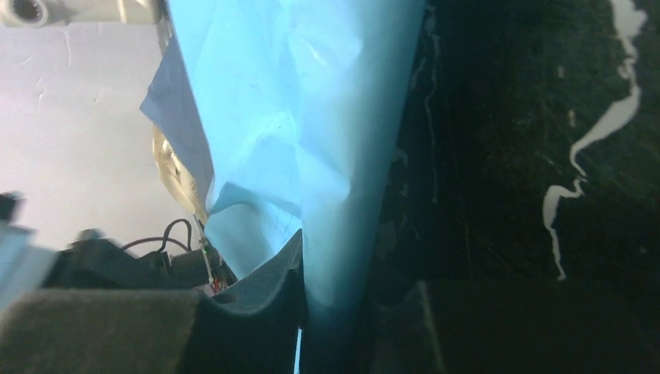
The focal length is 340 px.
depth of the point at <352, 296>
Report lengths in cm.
9.1 centimeters
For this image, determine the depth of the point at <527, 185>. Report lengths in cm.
7.7 centimeters
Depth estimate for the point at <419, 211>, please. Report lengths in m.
0.111 meters
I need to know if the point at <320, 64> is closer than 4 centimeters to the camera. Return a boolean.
false
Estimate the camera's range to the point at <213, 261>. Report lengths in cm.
55.1 centimeters
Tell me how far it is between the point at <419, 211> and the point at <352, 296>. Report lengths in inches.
1.5 inches
